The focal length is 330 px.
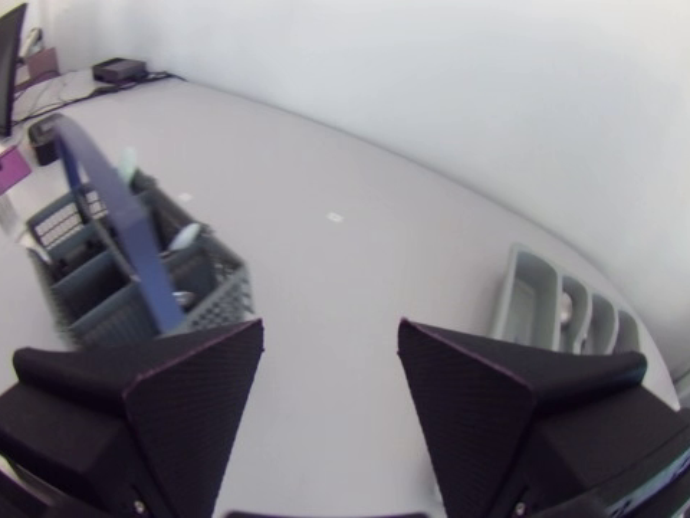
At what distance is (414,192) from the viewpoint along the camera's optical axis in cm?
57.2

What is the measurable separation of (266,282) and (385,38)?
50.6cm

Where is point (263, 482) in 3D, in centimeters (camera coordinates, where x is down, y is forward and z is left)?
(19.7, 23.1, 6.9)

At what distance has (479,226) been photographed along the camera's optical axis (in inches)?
21.26

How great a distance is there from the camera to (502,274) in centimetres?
46.6

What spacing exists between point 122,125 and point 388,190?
615mm

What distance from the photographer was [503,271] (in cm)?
47.3

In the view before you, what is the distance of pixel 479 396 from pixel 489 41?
60.2cm

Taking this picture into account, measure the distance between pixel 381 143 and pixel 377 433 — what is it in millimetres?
572

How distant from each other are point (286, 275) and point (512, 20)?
558mm

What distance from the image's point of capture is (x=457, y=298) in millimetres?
418

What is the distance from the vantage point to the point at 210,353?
7.7 cm

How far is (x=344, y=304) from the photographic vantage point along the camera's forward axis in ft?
1.251

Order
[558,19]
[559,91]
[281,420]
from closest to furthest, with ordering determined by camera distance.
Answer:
[281,420], [558,19], [559,91]

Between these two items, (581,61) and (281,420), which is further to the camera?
(581,61)

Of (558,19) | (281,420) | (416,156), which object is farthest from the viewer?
(416,156)

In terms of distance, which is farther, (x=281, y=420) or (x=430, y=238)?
(x=430, y=238)

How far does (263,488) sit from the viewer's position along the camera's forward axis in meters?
0.227

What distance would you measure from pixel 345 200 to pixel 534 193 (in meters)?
0.384

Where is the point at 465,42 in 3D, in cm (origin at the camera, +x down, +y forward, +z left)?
(-38.4, 46.4, -22.0)

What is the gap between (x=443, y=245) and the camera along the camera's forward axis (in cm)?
48.5

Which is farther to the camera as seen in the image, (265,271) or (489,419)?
(265,271)

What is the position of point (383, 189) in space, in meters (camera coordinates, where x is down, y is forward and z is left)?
(-0.121, 0.557, -0.067)
